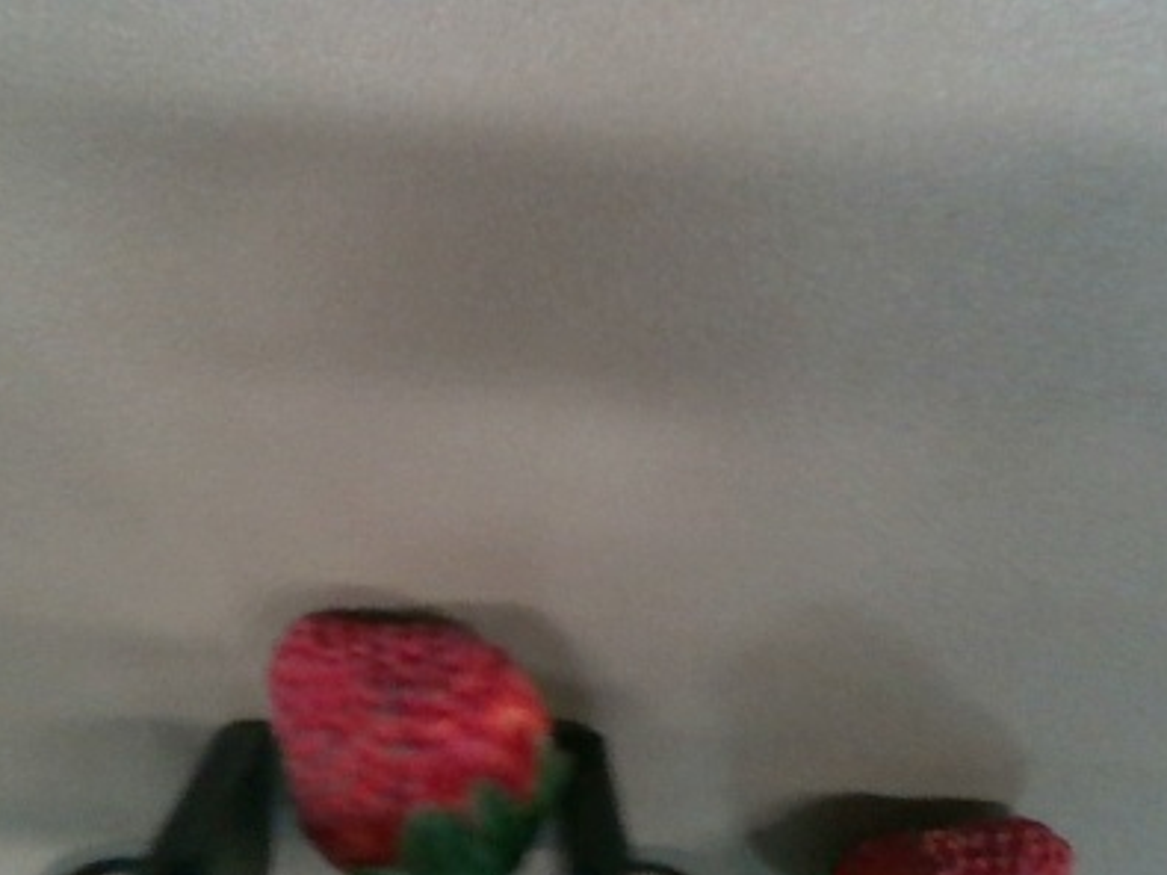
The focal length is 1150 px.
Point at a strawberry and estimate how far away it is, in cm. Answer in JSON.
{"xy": [403, 755], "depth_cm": 13.0}
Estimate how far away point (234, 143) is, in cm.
12.8
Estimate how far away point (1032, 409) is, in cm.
13.9
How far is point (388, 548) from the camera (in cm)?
14.5
